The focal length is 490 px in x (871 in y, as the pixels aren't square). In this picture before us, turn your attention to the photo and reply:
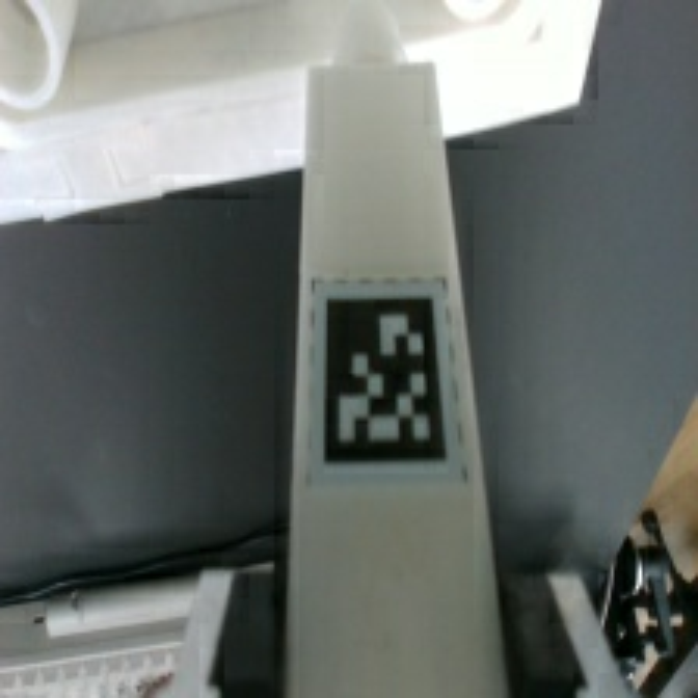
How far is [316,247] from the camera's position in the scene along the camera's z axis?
9.2 cm

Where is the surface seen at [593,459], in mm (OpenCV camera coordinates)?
(193, 53, 397)

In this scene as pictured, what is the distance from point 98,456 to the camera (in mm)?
344

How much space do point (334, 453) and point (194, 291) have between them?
0.22 meters

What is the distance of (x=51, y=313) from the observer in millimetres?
276

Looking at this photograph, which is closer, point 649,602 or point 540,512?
point 540,512

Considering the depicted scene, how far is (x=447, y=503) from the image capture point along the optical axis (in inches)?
2.99

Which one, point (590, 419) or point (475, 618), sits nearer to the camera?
point (475, 618)

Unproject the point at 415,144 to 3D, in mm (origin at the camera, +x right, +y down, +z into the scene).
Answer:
(13, -23, 100)

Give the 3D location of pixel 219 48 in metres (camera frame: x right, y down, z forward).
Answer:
(-0.051, -0.063, 0.188)

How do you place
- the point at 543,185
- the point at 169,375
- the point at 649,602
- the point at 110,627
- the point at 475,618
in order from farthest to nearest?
1. the point at 649,602
2. the point at 110,627
3. the point at 169,375
4. the point at 543,185
5. the point at 475,618

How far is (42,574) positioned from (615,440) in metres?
0.47

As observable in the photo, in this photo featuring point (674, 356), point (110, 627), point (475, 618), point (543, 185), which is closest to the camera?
point (475, 618)

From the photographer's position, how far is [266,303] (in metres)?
0.29

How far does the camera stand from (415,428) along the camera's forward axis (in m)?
0.08

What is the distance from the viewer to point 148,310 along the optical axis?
11.07 inches

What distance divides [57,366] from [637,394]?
1.273 ft

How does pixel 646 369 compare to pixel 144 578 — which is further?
pixel 144 578

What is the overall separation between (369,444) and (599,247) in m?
0.25

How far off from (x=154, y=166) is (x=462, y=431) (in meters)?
0.16

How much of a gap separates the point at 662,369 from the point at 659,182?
0.11 m

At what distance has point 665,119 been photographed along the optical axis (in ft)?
0.81

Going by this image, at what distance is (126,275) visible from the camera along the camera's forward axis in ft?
0.88
